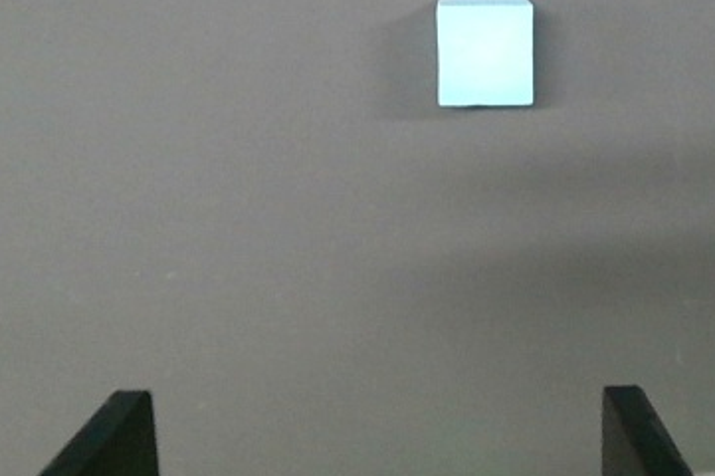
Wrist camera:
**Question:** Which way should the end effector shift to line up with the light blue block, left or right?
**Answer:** right

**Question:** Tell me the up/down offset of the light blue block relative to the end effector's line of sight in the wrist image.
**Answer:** up: 10.6cm

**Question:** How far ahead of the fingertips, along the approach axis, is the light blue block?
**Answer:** 30.8cm

